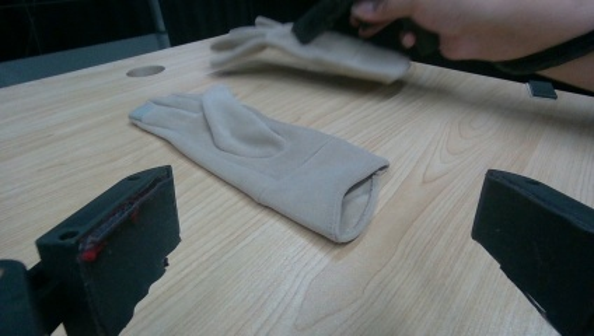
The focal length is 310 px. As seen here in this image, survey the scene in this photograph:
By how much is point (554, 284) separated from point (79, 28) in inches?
68.40

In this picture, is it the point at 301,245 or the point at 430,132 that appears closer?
the point at 301,245

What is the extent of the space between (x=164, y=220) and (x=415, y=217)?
5.68 inches

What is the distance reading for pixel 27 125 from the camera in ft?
0.954

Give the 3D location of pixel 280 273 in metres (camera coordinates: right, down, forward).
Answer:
(-0.008, 0.052, 0.151)

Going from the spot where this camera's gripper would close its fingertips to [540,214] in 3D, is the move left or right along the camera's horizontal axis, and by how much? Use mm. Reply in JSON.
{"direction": "right", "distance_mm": 46}

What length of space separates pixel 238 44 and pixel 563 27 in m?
0.311

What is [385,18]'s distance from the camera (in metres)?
0.302

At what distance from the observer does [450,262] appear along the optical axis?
154 millimetres

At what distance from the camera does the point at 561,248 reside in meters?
0.064

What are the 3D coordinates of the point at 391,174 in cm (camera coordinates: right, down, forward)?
(6.6, 0.4, 21.4)

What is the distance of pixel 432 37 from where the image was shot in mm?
300

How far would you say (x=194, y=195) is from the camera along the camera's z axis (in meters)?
0.201

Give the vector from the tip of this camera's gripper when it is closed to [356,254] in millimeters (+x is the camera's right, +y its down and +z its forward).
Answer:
(22, 38, 46)

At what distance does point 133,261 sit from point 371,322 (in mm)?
103

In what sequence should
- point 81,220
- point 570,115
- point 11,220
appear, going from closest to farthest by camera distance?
point 81,220 < point 11,220 < point 570,115

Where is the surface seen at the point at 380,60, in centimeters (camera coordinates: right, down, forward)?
(9.1, -11.7, 33.1)

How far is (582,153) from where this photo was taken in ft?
0.744

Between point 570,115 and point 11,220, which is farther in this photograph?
point 570,115

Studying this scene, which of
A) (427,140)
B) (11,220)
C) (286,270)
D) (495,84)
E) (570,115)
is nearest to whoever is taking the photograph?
(286,270)

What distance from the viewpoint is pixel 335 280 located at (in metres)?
0.147

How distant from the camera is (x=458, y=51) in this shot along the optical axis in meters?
0.294

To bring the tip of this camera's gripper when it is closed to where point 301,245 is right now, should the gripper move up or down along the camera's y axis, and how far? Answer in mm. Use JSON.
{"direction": "down", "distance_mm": 35}

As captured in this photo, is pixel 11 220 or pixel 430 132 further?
pixel 430 132

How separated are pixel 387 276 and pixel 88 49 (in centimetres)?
169.2

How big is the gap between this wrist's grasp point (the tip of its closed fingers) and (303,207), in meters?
0.074
